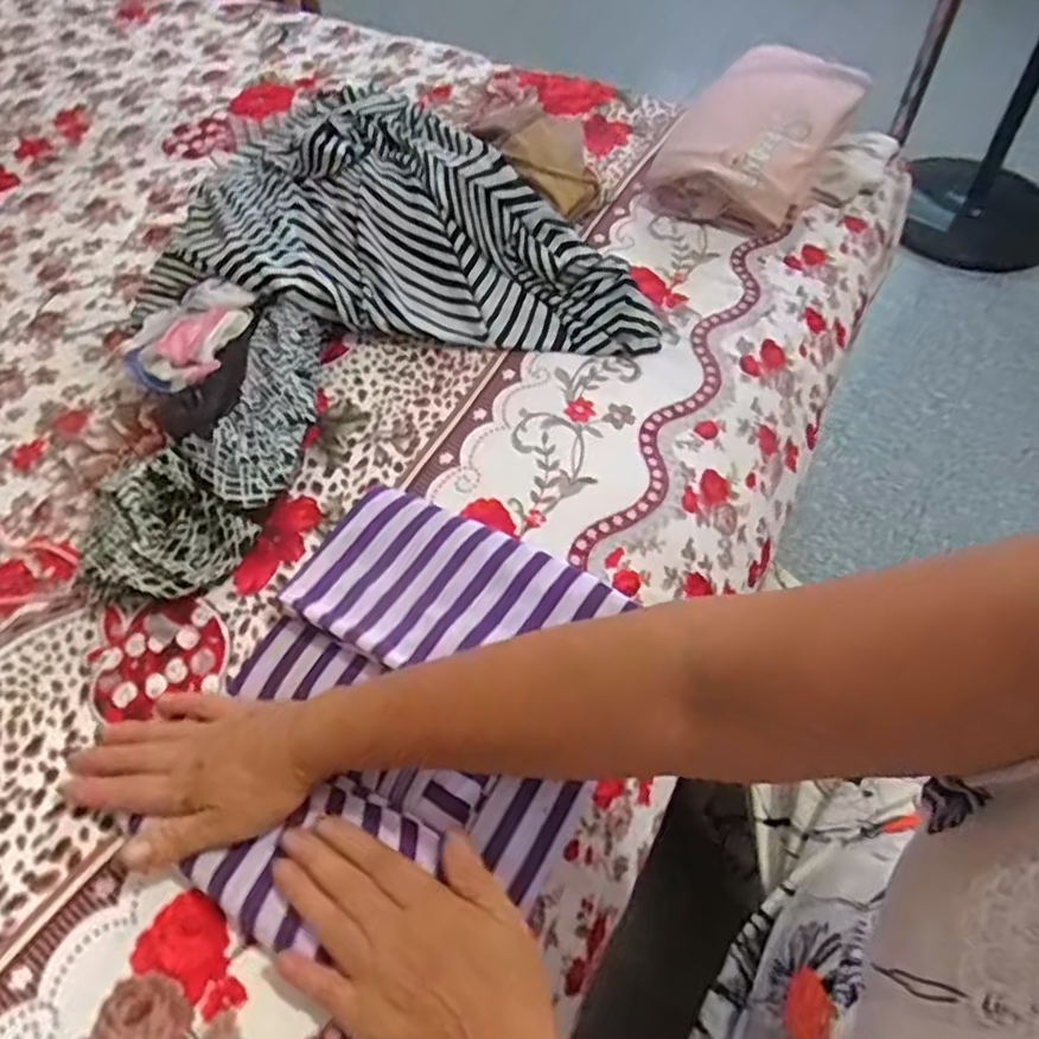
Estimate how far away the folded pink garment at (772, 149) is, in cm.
72.2
